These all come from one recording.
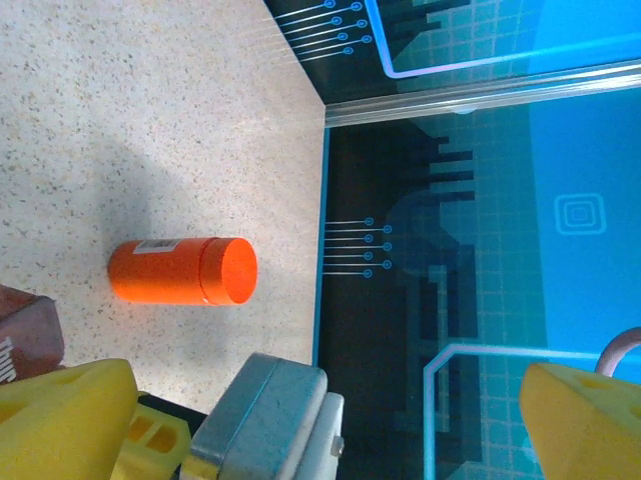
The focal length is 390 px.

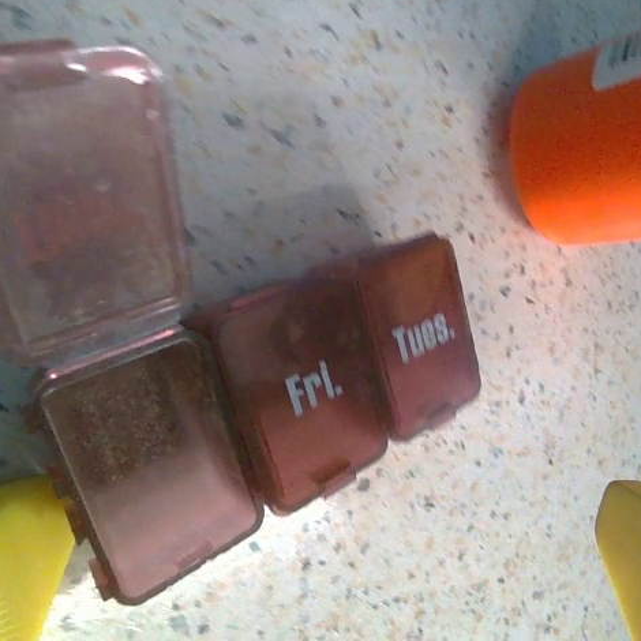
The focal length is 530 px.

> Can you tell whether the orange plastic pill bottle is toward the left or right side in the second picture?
right
